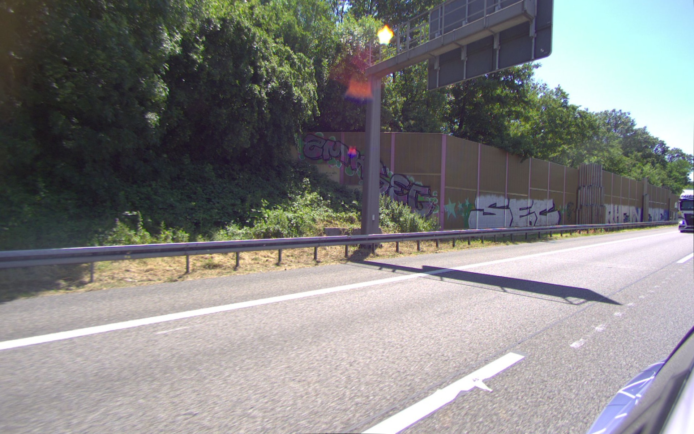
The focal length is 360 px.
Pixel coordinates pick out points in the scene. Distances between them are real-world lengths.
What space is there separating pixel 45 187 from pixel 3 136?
1774 mm

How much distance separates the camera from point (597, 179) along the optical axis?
36.4 m

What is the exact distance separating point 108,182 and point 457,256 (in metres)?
11.7

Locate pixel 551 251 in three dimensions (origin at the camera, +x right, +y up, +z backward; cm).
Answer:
(811, -145, -1395)

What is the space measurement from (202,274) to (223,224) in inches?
182

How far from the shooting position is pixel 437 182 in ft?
69.2

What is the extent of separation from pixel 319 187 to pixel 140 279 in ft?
37.2

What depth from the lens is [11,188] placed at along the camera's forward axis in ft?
32.4

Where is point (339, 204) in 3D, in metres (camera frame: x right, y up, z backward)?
(-0.11, 0.38, -17.03)

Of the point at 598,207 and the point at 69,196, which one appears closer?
the point at 69,196

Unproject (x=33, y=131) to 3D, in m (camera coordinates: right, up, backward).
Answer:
(-9.48, 2.39, -11.00)

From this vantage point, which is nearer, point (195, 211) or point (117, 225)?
point (117, 225)

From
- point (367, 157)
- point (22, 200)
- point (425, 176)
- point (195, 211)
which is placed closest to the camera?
point (22, 200)

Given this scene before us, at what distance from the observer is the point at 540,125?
4516 centimetres

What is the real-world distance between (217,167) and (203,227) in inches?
191

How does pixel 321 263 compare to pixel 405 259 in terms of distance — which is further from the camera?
pixel 405 259

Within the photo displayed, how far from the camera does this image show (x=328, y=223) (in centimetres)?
1517

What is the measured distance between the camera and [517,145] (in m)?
25.7

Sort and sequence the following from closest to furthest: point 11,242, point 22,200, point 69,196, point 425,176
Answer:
1. point 11,242
2. point 22,200
3. point 69,196
4. point 425,176

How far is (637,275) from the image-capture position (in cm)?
866

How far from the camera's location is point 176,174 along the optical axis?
13464mm

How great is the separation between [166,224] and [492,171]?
68.9 ft

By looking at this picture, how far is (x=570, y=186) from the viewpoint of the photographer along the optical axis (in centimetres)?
3457
